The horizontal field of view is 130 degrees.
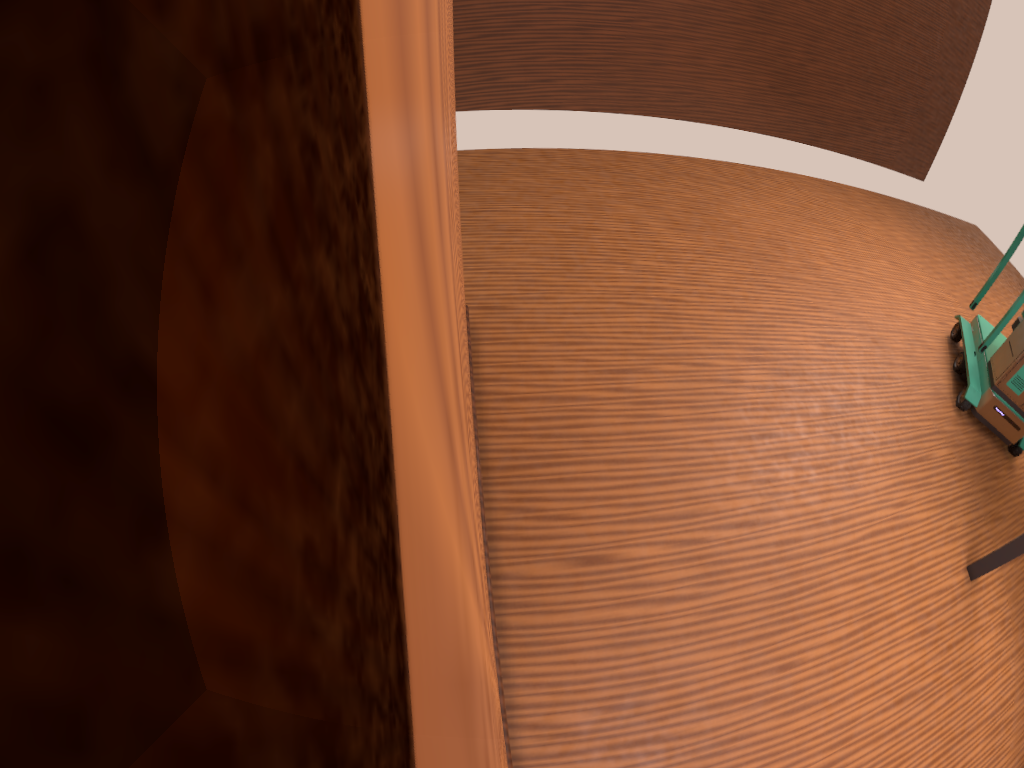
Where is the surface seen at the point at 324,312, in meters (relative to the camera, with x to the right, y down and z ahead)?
(-0.135, -0.052, 0.304)

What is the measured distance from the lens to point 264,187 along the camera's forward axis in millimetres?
196

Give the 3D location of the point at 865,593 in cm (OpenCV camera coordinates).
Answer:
(103.8, 61.5, 93.9)

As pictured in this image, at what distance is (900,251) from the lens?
214.6 cm

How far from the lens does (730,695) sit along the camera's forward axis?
0.82 m

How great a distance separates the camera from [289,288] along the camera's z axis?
0.779 feet

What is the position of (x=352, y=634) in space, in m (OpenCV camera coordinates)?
(-0.116, 0.182, 0.280)

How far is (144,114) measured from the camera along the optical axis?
0.09 meters

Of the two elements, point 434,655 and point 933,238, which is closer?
point 434,655

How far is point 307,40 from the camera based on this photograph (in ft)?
0.75

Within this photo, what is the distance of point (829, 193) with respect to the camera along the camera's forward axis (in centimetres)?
252.1

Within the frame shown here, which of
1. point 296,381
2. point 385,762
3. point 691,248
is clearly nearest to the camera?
point 296,381

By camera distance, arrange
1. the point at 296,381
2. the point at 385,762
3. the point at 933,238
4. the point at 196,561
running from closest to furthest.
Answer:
the point at 196,561 → the point at 296,381 → the point at 385,762 → the point at 933,238

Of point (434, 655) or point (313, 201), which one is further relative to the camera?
point (313, 201)

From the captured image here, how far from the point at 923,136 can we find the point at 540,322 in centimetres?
521.9

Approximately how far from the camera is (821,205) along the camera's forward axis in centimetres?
236.3

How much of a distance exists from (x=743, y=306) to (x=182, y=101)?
1.88 m

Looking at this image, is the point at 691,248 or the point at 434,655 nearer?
the point at 434,655

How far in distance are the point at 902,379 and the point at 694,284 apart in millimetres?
1060

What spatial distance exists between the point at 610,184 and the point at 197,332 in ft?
7.90

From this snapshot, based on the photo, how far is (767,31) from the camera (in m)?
2.37

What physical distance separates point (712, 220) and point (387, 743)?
238.8cm

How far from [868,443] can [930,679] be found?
34.08 inches
